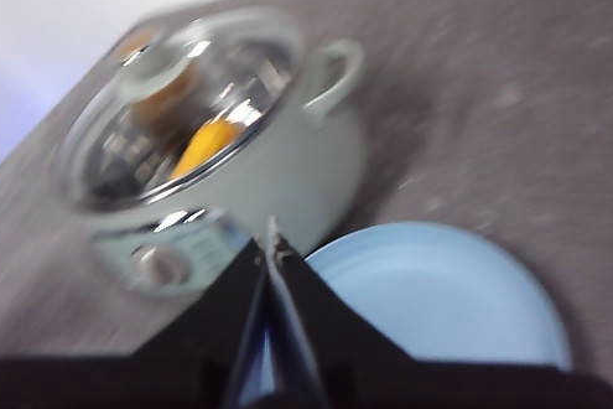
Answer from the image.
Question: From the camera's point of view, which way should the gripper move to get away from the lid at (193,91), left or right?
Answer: Right.

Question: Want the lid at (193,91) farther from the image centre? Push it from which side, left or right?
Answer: Right.

